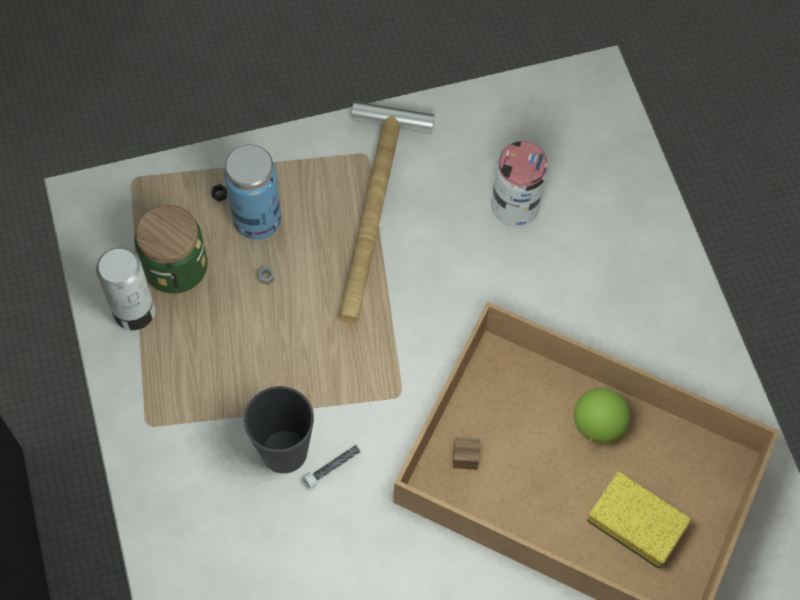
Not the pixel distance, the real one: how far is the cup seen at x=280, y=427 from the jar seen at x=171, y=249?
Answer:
0.26 metres
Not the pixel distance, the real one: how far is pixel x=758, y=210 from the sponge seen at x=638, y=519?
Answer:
1.43 metres
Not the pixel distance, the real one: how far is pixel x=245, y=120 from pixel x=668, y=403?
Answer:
1.53 metres
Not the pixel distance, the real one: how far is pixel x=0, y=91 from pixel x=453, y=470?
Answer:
1.74 metres
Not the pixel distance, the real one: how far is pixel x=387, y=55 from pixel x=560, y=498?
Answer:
1.61 metres
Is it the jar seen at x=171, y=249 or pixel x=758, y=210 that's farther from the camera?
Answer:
pixel x=758, y=210
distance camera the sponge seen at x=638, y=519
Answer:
1.67 metres
